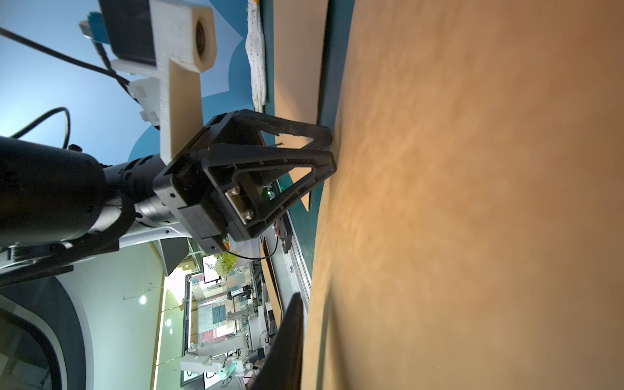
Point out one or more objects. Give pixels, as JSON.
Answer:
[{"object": "paper", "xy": [473, 202]}]

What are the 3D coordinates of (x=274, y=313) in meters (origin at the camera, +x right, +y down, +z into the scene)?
(-0.118, 0.382, 0.686)

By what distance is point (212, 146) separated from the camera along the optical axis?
12.7 centimetres

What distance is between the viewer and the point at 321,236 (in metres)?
0.201

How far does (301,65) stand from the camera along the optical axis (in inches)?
8.94

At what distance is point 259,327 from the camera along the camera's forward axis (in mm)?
971

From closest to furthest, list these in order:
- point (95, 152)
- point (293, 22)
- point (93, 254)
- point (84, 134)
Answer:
point (93, 254) < point (293, 22) < point (84, 134) < point (95, 152)

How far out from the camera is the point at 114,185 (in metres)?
0.159

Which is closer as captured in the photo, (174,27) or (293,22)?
(174,27)

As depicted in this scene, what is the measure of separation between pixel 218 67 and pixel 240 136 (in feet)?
1.605

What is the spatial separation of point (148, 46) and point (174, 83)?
18mm

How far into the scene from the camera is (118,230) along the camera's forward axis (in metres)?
0.168

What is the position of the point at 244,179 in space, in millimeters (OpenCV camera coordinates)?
(-42, -2, 135)

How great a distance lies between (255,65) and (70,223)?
0.386 m

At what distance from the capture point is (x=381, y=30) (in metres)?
0.096

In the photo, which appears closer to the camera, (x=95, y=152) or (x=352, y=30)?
(x=352, y=30)

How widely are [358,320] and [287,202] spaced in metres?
0.083

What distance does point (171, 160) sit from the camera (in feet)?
0.421
